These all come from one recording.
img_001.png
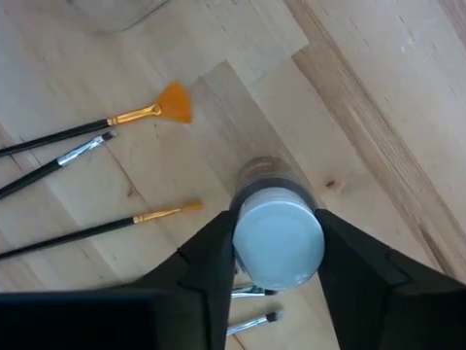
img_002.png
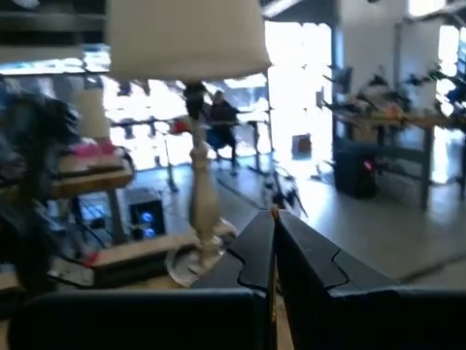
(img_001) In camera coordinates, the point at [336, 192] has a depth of 18cm.
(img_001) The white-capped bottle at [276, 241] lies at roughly 9cm from the camera.
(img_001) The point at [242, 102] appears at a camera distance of 18cm.
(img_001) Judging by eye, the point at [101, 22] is 18cm from the camera.
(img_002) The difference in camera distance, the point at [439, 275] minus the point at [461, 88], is -142cm.
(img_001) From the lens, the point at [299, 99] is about 18cm away.
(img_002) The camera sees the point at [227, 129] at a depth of 451cm.
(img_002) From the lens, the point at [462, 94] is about 332cm away.
